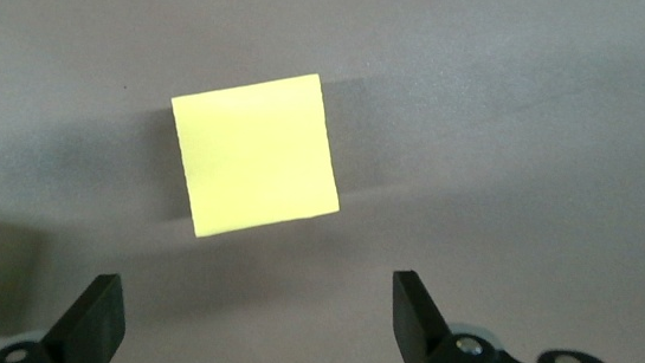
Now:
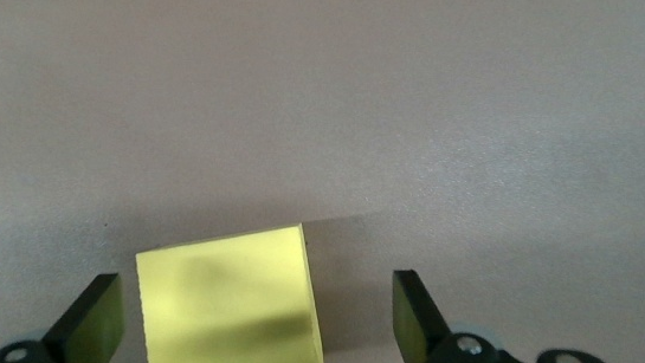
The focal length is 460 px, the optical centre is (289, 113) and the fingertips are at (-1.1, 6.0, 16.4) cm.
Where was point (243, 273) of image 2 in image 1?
[269, 117]
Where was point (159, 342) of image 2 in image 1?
[197, 172]
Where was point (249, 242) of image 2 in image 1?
[273, 90]
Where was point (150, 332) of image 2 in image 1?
[189, 165]
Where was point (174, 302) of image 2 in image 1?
[209, 139]
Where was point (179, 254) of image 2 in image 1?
[212, 99]
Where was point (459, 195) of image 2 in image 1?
[452, 62]
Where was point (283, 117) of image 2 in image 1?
out of view
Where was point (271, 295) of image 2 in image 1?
[293, 135]
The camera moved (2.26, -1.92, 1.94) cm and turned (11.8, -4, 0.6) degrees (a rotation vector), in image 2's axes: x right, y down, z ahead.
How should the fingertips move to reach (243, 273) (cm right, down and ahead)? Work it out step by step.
Same point in image 1: (269, 117)
Lens distortion: small
With the camera's turn undone = (269, 117) rotated by (-11.8, 4, -0.6) degrees = (302, 213)
Parallax in y = 213 - 273 = -60 px
Pixels from centre = 213 - 113 = 100 px
Depth = (focal length * move down - pixels from centre * move ahead) / parallax = (460 * (-1.92) - 100 * 1.94) / (-60) = (-883.2 - 194) / (-60) = -1077.2 / (-60) = 18.0 cm
Right of the camera = (x - centre x) * depth / focal length = (243 - 289) * 18.0 / 460 = -1.8 cm
Down from the camera = (y - centre y) * depth / focal length = (273 - 113) * 18.0 / 460 = 6.3 cm
Offset = (right, down, depth) - fingertips = (-1.8, 6.3, 18.0) - (-1.1, 6.0, 16.4) = (-0.7, 0.3, 1.6) cm
Would the fingertips close on that exact spot? no
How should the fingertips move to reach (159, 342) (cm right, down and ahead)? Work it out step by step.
Same point in image 1: (197, 172)
Lens distortion: small
With the camera's turn undone = (197, 172) rotated by (-11.8, 4, -0.6) degrees = (228, 272)
Parallax in y = 272 - 342 = -70 px
Pixels from centre = 272 - 113 = 159 px
Depth = (focal length * move down - pixels from centre * move ahead) / parallax = (460 * (-1.92) - 159 * 1.94) / (-70) = (-883.2 - 308.46) / (-70) = -1191.66 / (-70) = 17.0 cm
Right of the camera ~ -4.9 cm
Down from the camera ~ 8.6 cm
Offset = (right, down, depth) - fingertips = (-4.9, 8.6, 17.0) - (-1.1, 6.0, 16.4) = (-3.8, 2.6, 0.6) cm
Would the fingertips close on that exact spot? no
